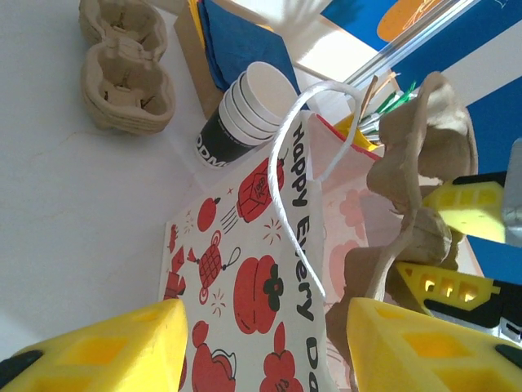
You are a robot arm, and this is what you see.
Checking: how far is the brown pulp cup carrier at [127, 90] from my camera right now? Roughly is fine.
Answer: Close to 423 millimetres.
Let's figure out how wide the brown pulp cup carrier at [127, 90] is. Roughly is fine.
Answer: Around 108 millimetres, I'd say.
